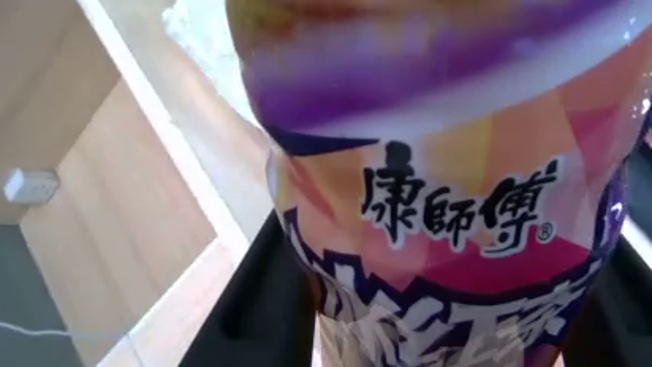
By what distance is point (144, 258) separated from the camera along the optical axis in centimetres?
122.2

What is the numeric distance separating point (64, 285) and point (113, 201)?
0.283m

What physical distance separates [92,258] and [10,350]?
25.5cm

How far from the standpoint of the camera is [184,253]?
1148 millimetres

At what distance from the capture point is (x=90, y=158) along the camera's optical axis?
4.425 feet

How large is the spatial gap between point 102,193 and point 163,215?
0.726ft

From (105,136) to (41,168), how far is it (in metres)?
0.196

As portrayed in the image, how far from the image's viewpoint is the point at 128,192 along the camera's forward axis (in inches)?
49.79

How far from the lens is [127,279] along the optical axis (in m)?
1.249

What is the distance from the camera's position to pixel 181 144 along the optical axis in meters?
0.377

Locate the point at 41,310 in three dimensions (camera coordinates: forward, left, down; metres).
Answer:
(1.354, 0.693, 0.316)

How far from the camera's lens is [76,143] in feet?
4.517

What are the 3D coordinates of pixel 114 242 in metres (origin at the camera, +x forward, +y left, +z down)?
(1.281, 0.491, 0.142)

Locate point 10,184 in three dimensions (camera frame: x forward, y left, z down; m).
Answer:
(1.325, 0.741, 0.004)

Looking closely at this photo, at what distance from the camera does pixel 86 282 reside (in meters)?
1.334

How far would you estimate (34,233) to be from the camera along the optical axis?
4.814ft

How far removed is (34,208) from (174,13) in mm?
1221
